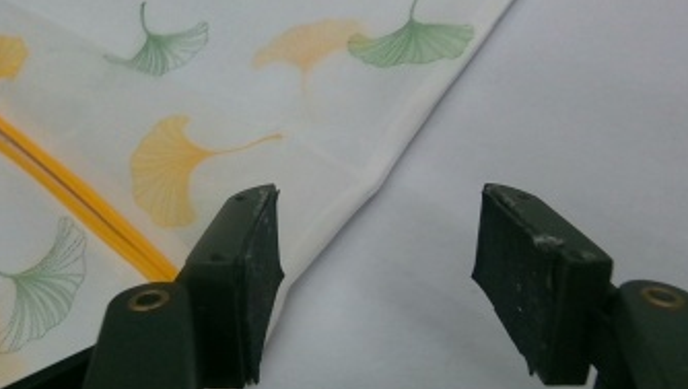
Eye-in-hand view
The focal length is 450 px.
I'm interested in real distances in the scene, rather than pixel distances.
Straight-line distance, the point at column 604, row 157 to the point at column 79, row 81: 25 centimetres.
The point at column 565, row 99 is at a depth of 18 centimetres.
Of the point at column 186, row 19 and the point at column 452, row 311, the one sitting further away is the point at column 186, row 19.
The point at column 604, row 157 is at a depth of 16 centimetres.
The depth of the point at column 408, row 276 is 16 centimetres.
